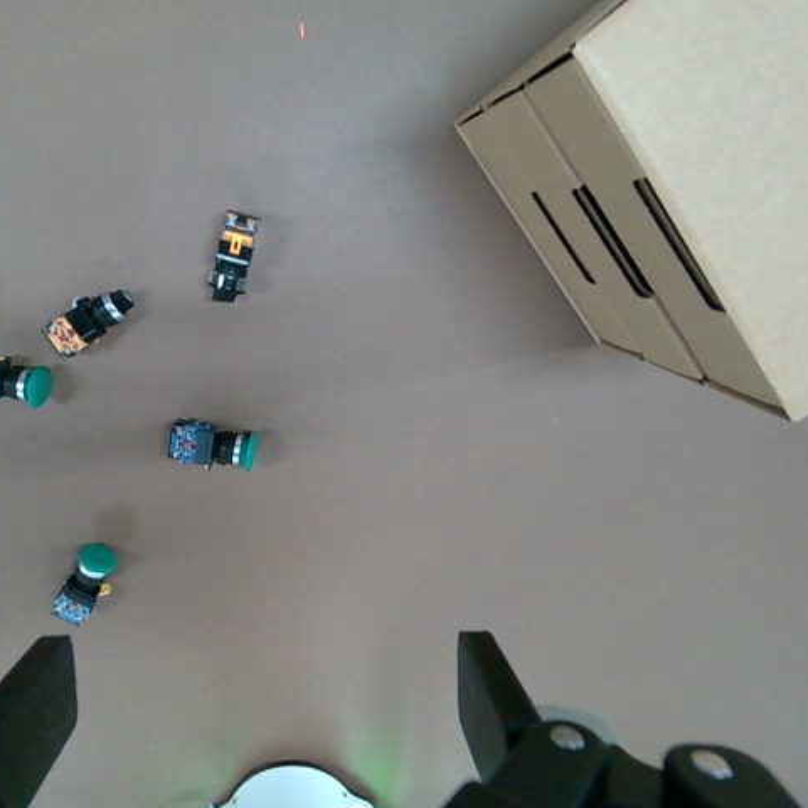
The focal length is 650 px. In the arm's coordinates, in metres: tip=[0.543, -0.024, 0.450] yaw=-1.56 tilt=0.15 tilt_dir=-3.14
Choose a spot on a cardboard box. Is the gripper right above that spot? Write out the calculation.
Cardboard box: at (664, 152)
Spot straight below the gripper: (293, 343)
Error right in the picture: about 0.193 m
Error up in the picture: about 0.139 m
Picture right, in the arm's axes = (cos(yaw), sin(yaw)) = (cos(-1.56), sin(-1.56)) = (0.011, -1.000)
Picture up, in the arm's axes = (-sin(yaw), cos(yaw)) = (1.000, 0.011)
Move = error right * picture right + error up * picture up = 0.193 * (0.011, -1.000) + 0.139 * (1.000, 0.011) = (0.141, -0.191) m
New position = tip + move = (0.543, -0.024) + (0.141, -0.191) = (0.684, -0.215) m
Length of the move = sqrt(0.141^2 + (-0.191)^2) = 0.237 m
Lined up (within 0.02 m)? 0.237 >= 0.02, so no
